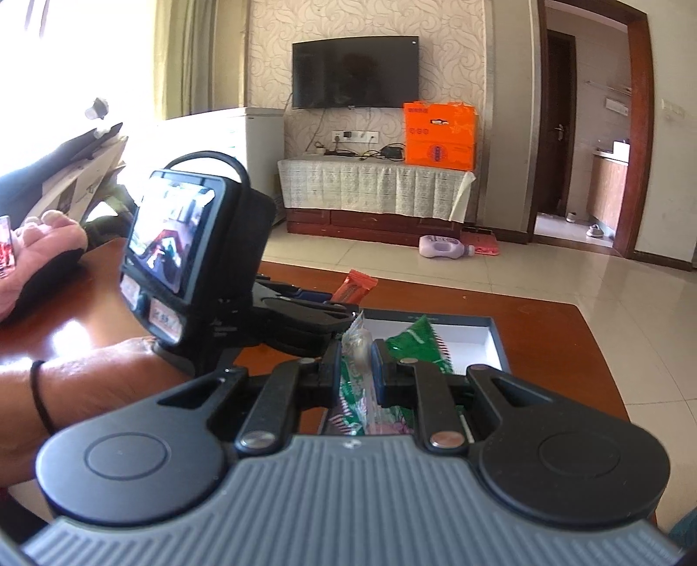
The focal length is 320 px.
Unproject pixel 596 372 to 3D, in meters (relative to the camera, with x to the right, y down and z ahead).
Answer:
(0.325, 0.148, 0.328)

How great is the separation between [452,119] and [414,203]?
0.562m

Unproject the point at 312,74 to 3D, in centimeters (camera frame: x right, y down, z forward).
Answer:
(-31.9, -140.6, 209.4)

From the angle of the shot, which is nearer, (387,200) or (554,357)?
(554,357)

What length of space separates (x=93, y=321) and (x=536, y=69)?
2.568 m

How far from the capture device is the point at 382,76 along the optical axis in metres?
1.985

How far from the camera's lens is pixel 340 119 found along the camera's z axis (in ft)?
7.400

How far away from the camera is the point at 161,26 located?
1622mm

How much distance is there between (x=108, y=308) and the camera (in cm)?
46.2

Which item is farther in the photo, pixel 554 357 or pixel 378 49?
pixel 378 49

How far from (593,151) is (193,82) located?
4.077 m

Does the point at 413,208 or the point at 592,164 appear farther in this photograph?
the point at 592,164

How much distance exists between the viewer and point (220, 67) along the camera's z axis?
89.12 inches

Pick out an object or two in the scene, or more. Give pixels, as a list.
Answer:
- clear crinkled wrapper [358,348]

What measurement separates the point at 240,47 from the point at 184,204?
112.01 inches

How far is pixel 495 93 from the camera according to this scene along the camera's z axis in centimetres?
184.9

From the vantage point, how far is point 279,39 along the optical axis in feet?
6.899

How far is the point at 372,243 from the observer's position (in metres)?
2.116
